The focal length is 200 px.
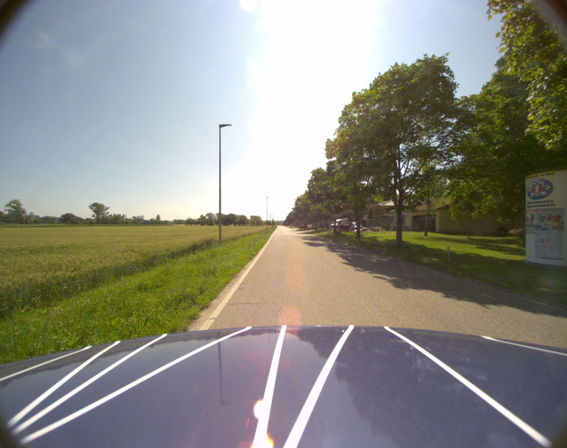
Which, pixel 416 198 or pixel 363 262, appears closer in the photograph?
pixel 363 262

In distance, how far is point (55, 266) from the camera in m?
5.53

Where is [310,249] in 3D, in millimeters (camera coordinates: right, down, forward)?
(1649, 1526, 12838)

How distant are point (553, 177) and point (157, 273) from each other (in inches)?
519

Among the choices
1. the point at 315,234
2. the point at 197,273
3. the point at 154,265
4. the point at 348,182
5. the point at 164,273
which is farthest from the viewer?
the point at 315,234

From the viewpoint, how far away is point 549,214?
647cm

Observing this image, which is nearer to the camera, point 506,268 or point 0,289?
point 0,289

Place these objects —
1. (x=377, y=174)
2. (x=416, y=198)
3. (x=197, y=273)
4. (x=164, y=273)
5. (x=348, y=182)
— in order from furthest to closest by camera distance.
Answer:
(x=416, y=198), (x=348, y=182), (x=377, y=174), (x=197, y=273), (x=164, y=273)

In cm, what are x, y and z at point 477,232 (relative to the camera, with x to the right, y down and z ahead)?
(2598, 84, 2677)

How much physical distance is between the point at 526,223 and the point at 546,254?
1.19m

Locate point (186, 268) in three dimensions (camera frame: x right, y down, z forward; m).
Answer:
(-3.40, 1.44, 6.85)

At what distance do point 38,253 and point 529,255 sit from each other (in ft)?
64.0

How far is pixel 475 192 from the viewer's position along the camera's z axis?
12372 millimetres

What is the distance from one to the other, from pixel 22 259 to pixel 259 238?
1571cm

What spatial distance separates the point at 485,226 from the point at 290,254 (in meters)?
31.0

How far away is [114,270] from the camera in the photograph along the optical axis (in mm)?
5528

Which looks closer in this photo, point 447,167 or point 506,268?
point 506,268

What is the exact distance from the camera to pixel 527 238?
278 inches

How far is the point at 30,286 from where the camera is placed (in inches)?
150

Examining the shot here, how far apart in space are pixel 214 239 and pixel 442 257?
14572mm

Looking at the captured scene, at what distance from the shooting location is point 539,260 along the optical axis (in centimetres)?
669

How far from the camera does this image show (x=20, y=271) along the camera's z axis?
16.6 feet

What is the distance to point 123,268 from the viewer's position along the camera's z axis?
5914 millimetres
